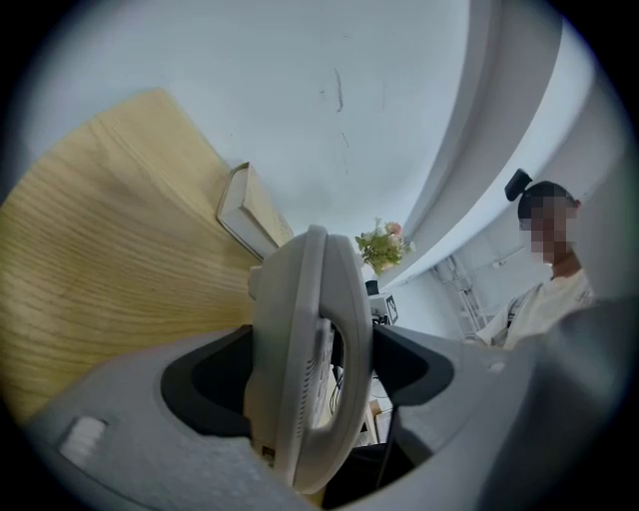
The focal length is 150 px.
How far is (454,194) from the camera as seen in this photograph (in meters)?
0.513

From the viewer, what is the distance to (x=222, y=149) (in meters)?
0.215

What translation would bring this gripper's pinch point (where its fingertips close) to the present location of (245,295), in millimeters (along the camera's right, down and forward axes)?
(-109, 5, 83)

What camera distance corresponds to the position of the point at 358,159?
33.9cm

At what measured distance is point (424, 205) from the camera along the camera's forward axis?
660mm

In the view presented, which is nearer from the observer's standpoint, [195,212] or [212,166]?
[195,212]

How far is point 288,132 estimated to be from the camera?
0.236 metres

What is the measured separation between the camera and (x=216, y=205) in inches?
7.17

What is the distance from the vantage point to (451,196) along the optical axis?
0.534 metres

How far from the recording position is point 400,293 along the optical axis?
3.040 meters

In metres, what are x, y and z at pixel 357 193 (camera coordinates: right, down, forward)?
(0.124, -0.191, 0.449)

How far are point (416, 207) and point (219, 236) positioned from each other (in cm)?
80.0

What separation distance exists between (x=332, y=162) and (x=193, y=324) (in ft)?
1.269

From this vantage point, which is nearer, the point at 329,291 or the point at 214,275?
the point at 329,291

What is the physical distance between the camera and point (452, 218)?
0.575m

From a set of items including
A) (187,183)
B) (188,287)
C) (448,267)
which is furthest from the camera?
(448,267)

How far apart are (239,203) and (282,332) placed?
171mm

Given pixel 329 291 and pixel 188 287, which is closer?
pixel 329 291

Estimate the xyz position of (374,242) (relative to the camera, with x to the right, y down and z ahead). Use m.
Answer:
(0.166, -0.034, 0.430)

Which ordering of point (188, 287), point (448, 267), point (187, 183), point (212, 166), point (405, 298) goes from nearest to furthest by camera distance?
1. point (188, 287)
2. point (187, 183)
3. point (212, 166)
4. point (448, 267)
5. point (405, 298)

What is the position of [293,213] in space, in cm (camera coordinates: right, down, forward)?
(-7.6, -12.0, 43.5)

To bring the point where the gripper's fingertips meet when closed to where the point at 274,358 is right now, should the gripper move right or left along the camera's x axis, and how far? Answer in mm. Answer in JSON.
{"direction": "left", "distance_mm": 31}

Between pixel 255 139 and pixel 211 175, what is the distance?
4.33 inches

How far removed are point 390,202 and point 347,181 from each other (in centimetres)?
25.7

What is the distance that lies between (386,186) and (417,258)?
79.7 cm

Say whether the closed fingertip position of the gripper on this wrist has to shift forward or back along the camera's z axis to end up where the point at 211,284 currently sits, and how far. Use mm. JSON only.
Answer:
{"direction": "forward", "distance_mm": 26}

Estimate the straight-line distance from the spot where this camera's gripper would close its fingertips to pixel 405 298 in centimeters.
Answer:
358.7
